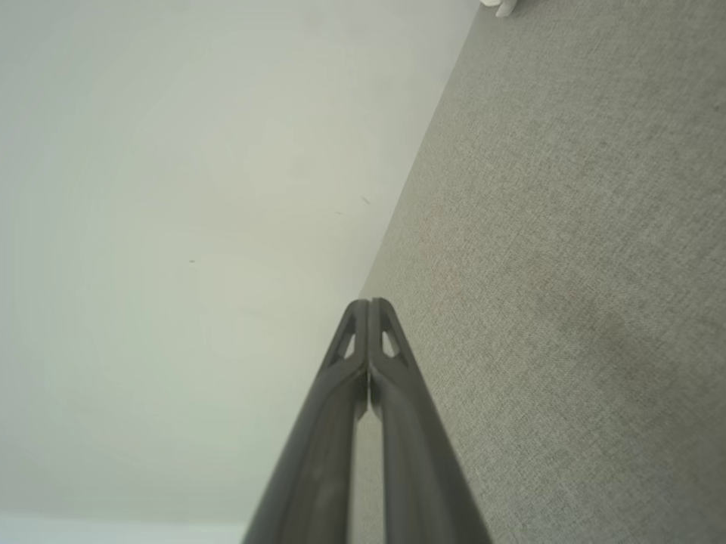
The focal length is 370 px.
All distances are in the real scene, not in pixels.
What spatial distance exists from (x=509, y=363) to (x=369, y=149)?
458 mm

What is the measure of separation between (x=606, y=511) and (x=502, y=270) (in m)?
0.13

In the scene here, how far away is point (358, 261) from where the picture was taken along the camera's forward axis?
2.140 ft

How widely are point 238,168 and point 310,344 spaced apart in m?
0.33

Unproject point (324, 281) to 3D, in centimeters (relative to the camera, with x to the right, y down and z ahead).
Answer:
(-6.7, 1.8, 66.2)

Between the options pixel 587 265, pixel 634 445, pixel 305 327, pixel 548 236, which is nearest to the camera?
pixel 634 445

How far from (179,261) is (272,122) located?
0.851ft

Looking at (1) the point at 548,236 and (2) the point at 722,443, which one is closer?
(2) the point at 722,443

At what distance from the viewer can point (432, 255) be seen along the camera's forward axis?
12.83 inches

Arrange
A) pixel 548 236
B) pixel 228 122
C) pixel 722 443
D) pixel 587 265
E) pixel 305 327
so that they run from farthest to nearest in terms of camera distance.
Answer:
pixel 305 327
pixel 228 122
pixel 548 236
pixel 587 265
pixel 722 443

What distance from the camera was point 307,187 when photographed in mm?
593

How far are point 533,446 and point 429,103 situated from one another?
509 mm

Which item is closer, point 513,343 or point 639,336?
point 639,336

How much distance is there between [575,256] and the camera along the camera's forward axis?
168mm

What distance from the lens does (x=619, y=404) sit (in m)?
0.13

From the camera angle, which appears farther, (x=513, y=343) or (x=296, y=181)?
(x=296, y=181)

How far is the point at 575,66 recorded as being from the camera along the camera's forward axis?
205 mm

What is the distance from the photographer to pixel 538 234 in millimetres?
197

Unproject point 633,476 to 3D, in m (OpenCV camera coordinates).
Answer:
(0.097, 0.073, 0.119)

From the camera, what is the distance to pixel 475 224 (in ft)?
0.89

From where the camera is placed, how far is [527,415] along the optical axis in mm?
169

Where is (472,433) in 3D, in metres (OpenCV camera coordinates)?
(0.063, 0.093, 0.201)

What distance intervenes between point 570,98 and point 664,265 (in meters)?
0.12
